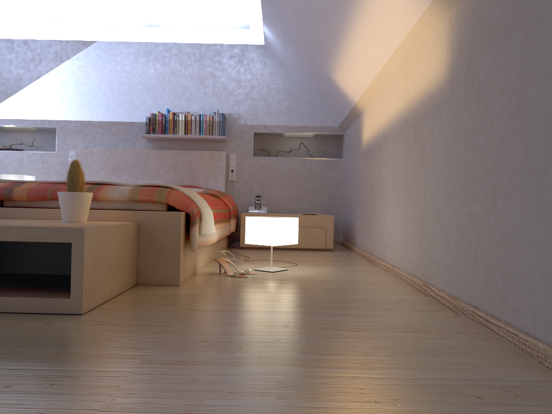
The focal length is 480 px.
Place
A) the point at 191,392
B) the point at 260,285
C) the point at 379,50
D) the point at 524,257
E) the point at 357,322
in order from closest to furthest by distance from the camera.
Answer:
the point at 191,392 < the point at 524,257 < the point at 357,322 < the point at 260,285 < the point at 379,50

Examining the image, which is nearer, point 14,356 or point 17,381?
point 17,381

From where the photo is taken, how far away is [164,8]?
15.9 ft

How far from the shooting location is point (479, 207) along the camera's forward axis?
1710 millimetres

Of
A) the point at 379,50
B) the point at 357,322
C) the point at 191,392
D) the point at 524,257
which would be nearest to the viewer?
the point at 191,392

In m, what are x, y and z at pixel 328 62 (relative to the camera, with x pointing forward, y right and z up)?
(3.94, 0.43, 1.19)

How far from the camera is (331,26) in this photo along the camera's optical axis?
3.28m

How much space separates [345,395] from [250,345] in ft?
1.36

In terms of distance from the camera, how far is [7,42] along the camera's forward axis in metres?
5.35

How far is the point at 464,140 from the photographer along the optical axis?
1865 millimetres

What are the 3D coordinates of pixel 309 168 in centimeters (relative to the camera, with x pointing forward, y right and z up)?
(534, 37, 42)

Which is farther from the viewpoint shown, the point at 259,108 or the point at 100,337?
the point at 259,108

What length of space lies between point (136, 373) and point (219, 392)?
0.76ft

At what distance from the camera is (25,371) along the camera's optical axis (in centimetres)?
111

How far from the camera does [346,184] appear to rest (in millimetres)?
5044

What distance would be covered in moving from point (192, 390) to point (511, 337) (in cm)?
96

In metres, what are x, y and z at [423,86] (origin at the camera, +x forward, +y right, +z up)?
(2.41, 0.75, 0.61)

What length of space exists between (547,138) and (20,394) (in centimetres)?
141

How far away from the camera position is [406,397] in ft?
3.29

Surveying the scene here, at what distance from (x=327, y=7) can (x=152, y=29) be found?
2.91 m

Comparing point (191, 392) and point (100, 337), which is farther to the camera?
point (100, 337)

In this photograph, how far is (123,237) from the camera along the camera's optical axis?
2097mm

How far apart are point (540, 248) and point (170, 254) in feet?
5.24
